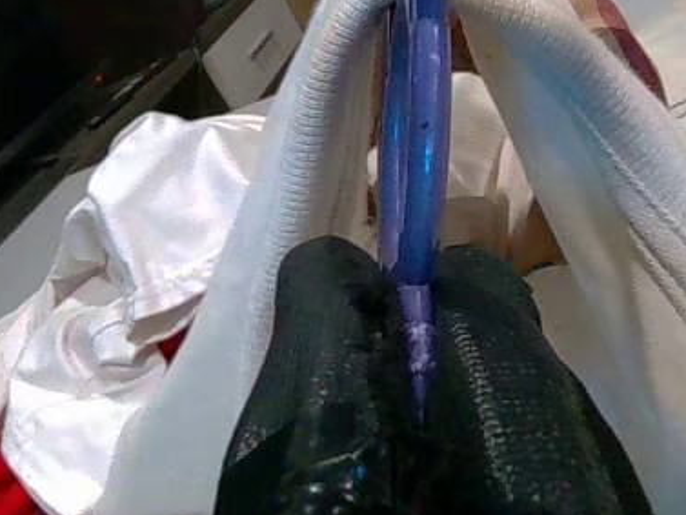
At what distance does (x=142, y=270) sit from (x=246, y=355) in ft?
0.684

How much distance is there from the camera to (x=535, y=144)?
0.410 feet

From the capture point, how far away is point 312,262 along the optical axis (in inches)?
3.73

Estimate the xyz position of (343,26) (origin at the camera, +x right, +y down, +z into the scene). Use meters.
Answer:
(0.000, -0.032, 0.100)

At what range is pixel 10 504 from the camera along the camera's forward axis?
1.112ft

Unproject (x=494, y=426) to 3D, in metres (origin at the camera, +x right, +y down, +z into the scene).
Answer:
(0.013, 0.014, 0.064)

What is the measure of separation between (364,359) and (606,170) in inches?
2.71

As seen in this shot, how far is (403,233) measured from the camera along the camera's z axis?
0.088m

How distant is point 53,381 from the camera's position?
0.365 metres

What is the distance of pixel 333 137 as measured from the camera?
11.0cm

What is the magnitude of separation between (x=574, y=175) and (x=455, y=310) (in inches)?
2.20

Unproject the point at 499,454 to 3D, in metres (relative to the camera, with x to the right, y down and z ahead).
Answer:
(0.013, 0.016, 0.062)

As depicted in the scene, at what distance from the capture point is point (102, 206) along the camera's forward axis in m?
0.341

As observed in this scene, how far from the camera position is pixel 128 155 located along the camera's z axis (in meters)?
0.356

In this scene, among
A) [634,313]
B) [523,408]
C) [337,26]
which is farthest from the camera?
[634,313]

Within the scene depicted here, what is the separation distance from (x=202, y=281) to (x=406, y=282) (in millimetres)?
256

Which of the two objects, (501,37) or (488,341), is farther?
(501,37)

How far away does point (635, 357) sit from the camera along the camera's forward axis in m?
0.138

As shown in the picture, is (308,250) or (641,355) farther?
(641,355)

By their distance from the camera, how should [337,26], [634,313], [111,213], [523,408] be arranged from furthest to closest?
[111,213] → [634,313] → [337,26] → [523,408]

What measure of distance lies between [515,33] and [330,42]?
2.8 centimetres

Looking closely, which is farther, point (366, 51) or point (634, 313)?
point (634, 313)
